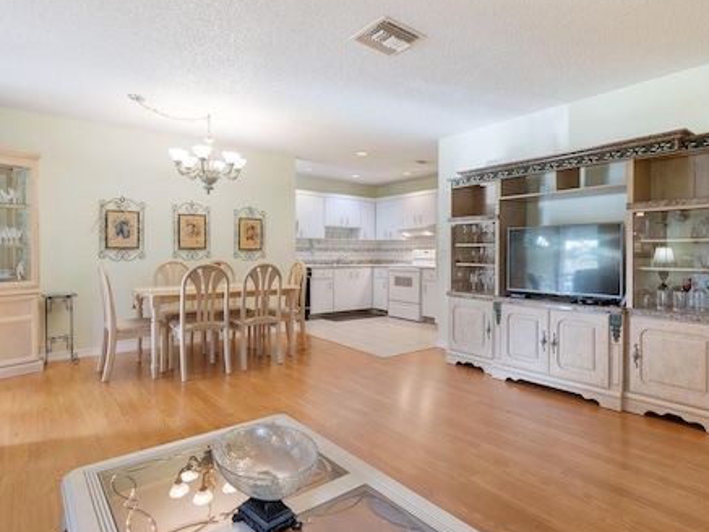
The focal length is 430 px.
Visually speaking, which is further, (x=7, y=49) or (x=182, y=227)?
(x=182, y=227)

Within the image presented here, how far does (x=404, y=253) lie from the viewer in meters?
8.99

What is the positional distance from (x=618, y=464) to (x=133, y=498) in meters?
2.41

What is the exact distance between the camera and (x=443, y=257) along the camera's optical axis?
5423mm

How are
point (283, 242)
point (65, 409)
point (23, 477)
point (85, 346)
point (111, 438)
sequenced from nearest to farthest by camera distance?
point (23, 477) < point (111, 438) < point (65, 409) < point (85, 346) < point (283, 242)

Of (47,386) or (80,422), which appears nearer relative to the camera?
(80,422)

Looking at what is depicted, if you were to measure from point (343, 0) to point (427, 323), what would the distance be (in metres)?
5.43

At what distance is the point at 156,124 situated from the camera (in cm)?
500

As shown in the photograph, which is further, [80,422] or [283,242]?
[283,242]

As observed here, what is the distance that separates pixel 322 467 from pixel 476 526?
793mm

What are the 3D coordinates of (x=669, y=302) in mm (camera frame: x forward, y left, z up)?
(3187, -2444, -276)

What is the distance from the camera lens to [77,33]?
2866mm

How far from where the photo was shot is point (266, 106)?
420 cm

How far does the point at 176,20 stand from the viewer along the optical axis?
2.66 m

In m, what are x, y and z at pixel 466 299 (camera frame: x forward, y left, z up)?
(4.46, -1.18, -0.33)

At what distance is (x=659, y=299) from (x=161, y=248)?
17.4ft

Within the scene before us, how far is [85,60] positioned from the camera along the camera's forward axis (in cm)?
330

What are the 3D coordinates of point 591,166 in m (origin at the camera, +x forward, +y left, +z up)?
(3.47, -2.00, 0.85)

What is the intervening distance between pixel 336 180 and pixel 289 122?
13.9 feet

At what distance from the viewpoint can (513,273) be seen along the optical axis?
4.18 m

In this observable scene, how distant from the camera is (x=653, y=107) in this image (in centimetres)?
335

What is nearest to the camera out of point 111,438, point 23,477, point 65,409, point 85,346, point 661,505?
point 661,505

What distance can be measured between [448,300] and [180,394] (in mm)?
2687
